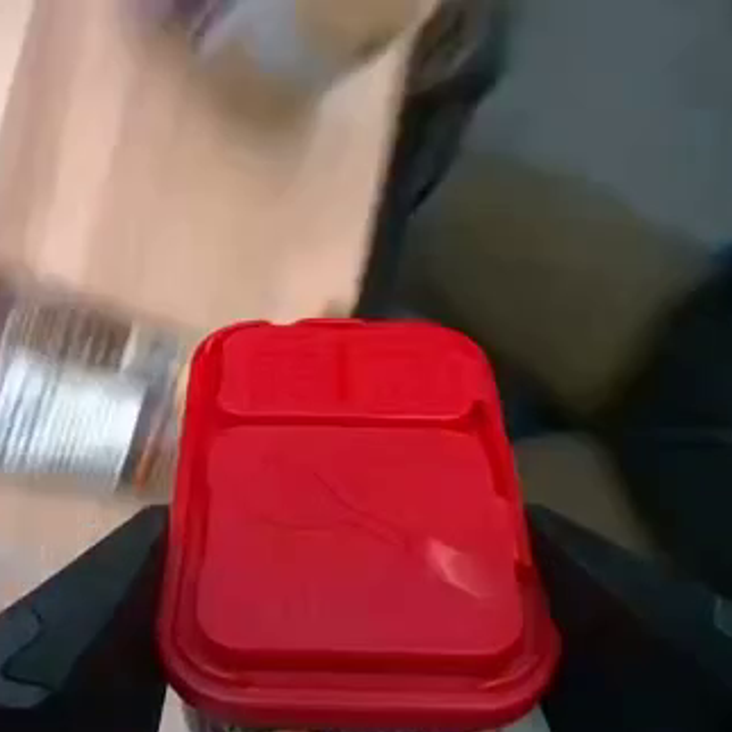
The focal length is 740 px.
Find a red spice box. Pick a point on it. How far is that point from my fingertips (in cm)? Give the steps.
Where the fingertips would meet: pixel (333, 545), depth ≈ 11.0 cm
Red spice box: pixel (358, 637), depth ≈ 7.8 cm
Ahead = object depth - fingertip depth = 7.8 - 11.0 = -3.2 cm
Right of the fingertips ≈ 0.0 cm
Down from the fingertips ≈ 0.4 cm
Straight-line distance = sqrt(ahead^2 + right^2 + down^2) = sqrt((-3.2)^2 + 0.0^2 + 0.4^2) = 3.2 cm
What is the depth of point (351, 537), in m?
0.087
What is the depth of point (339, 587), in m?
0.082
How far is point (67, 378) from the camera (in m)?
0.310
